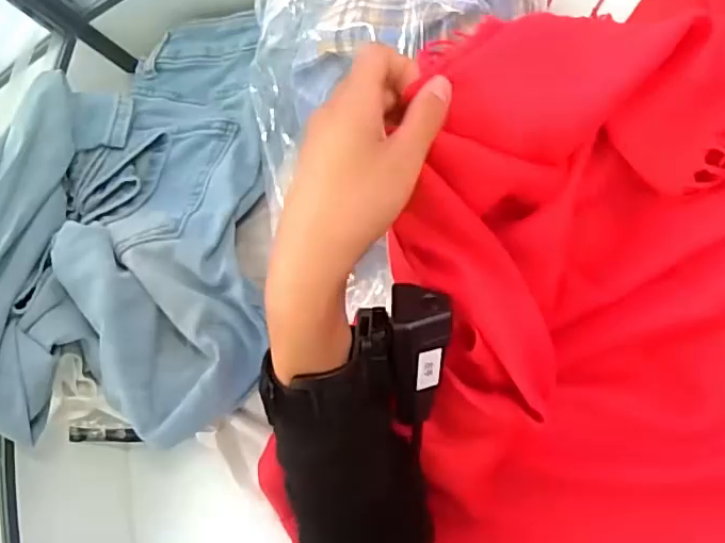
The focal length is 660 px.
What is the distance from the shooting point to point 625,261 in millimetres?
331

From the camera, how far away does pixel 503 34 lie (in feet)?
1.057

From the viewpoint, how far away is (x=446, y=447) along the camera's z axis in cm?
36.9

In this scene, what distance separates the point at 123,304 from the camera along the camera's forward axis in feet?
1.361

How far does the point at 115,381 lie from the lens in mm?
419

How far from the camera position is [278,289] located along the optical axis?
27.9 centimetres

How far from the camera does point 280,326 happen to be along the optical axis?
0.281 metres

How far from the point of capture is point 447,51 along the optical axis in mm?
316

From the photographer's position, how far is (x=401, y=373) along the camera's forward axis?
313 millimetres
